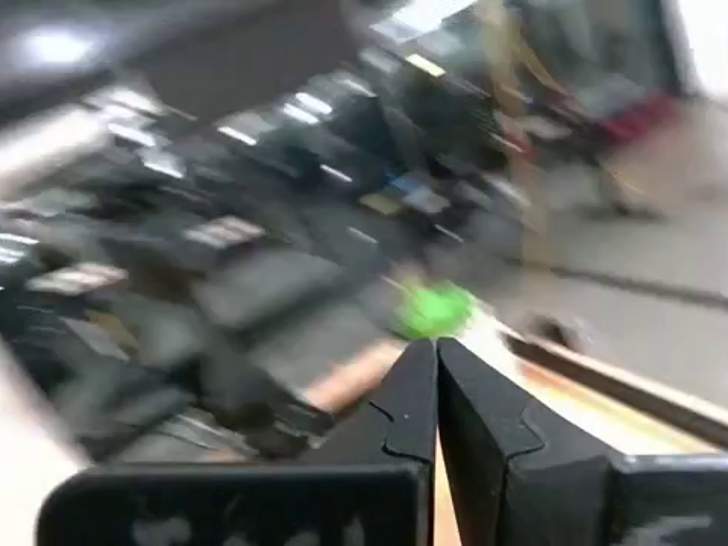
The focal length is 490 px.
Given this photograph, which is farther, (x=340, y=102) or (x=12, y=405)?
(x=340, y=102)

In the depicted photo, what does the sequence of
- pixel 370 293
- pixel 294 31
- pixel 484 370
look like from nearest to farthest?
pixel 484 370 < pixel 294 31 < pixel 370 293

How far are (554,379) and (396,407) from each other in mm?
637

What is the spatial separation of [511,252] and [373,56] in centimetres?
179.8

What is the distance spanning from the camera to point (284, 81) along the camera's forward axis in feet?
11.309

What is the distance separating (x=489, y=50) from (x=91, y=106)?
2.832 m

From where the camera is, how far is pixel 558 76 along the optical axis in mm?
3914

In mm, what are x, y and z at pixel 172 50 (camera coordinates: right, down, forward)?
(-1236, -1437, 3229)

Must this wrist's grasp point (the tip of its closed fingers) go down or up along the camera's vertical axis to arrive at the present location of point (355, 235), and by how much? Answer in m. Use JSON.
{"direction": "up", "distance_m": 0.301}

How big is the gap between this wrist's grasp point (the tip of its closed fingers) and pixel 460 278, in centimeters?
374.0

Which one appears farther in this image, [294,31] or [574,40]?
[574,40]

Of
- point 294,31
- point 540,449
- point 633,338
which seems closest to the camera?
point 540,449

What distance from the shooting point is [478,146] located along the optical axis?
2636 millimetres

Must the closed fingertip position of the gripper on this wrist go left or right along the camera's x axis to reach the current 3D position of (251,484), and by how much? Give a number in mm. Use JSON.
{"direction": "left", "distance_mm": 25}

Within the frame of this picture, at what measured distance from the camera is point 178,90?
10.756 ft

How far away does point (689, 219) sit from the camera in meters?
2.935

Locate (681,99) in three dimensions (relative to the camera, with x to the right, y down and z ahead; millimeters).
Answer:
(2857, -1561, 4228)

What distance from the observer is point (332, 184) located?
363.2 cm

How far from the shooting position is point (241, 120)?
340.7 centimetres

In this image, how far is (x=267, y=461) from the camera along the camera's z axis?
733 millimetres

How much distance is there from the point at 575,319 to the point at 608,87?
1.572 metres

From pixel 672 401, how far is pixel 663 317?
1962mm

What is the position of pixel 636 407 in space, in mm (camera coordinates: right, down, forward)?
(301, 149, 524)

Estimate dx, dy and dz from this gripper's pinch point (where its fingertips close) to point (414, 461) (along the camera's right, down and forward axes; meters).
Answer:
(-0.011, 0.003, -0.051)

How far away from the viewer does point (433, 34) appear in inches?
143.81

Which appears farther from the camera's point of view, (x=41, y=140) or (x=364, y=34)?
(x=364, y=34)

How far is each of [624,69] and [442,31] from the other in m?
1.676
